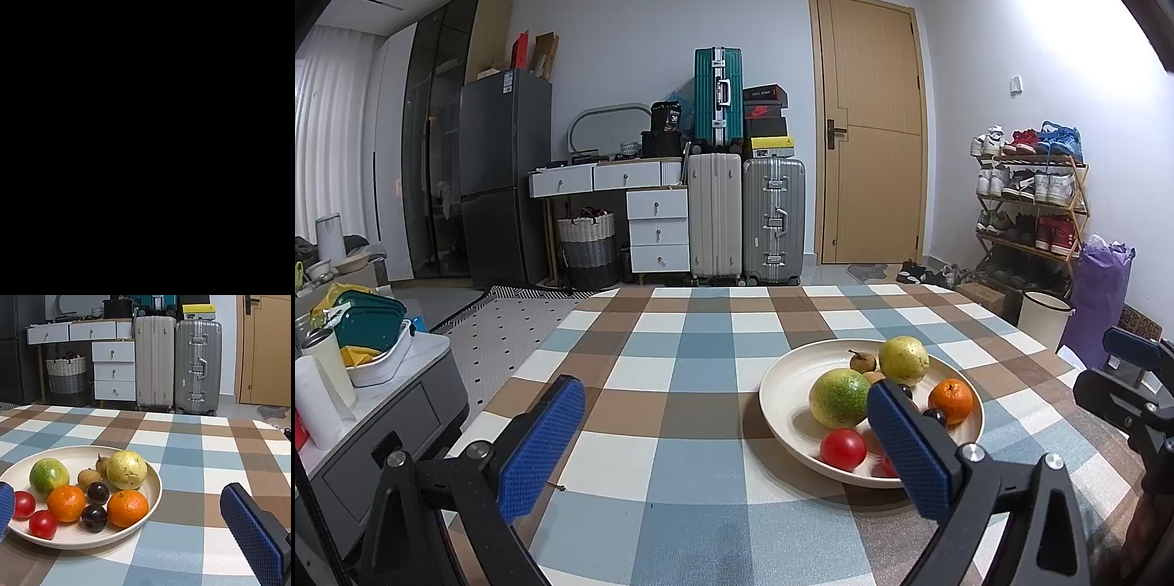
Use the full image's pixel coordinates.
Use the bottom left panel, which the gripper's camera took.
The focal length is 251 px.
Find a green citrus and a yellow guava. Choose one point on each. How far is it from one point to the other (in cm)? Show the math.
Green citrus: at (49, 474), depth ≈ 26.4 cm
Yellow guava: at (127, 469), depth ≈ 28.3 cm
Gap in the image plane ≈ 8.6 cm
Depth gap = 28.3 - 26.4 = 1.9 cm
Distance = √(gap in the image plane² + depth gap²) = √(8.6² + 1.9²) = 8.8 cm
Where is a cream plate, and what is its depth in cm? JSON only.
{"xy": [147, 471], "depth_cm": 31.3}
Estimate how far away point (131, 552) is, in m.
0.211
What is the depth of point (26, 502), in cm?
24.2
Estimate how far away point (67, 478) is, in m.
0.278
